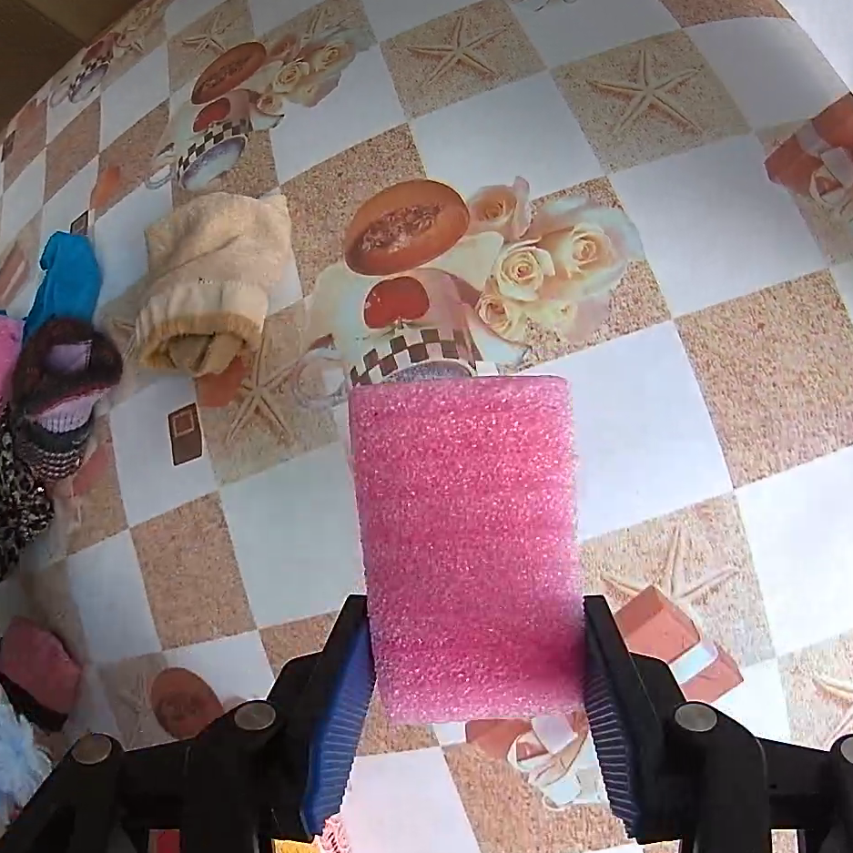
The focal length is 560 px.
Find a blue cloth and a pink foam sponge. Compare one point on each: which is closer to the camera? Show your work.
Blue cloth: pixel (68, 289), depth ≈ 22.7 cm
Pink foam sponge: pixel (468, 465), depth ≈ 10.8 cm
Depths: 10.8 < 22.7
Closer to the camera: pink foam sponge
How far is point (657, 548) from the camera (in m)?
0.185
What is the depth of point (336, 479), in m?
0.214
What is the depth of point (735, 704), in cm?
17.5
